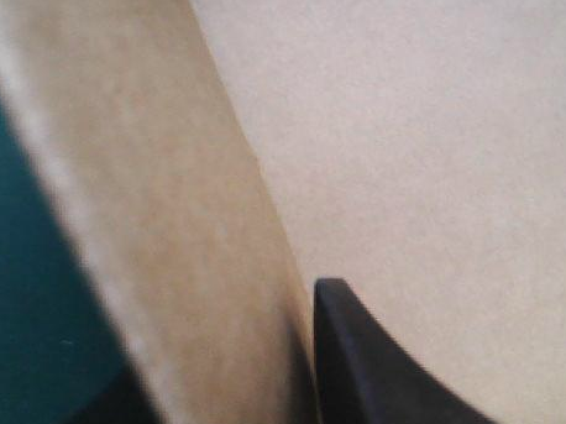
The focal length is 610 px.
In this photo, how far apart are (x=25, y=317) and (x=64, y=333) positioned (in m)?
0.011

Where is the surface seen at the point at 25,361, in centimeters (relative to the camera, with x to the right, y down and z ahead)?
(-6.8, 4.0, 16.5)

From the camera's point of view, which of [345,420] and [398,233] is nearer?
[345,420]

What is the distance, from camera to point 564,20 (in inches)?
6.06

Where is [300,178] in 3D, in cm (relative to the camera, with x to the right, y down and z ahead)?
(0.4, -0.8, 15.3)

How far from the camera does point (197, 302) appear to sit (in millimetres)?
79

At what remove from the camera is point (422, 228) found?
0.163 metres

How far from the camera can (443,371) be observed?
0.182 metres

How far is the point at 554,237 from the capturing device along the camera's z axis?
0.168m

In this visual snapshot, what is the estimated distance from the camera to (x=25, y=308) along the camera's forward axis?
16.1 centimetres

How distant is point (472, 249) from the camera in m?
0.167

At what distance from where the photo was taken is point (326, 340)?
10.2 centimetres

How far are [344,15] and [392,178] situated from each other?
0.141ft

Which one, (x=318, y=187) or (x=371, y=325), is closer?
(x=371, y=325)

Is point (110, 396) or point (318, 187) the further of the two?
point (318, 187)

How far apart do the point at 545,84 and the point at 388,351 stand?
0.327 ft

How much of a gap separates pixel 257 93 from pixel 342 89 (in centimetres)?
2.1

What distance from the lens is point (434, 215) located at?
0.163 metres

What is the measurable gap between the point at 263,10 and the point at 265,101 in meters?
0.022

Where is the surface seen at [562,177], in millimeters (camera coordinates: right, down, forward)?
(73, -9, 164)

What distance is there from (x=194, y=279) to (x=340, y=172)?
0.264 feet
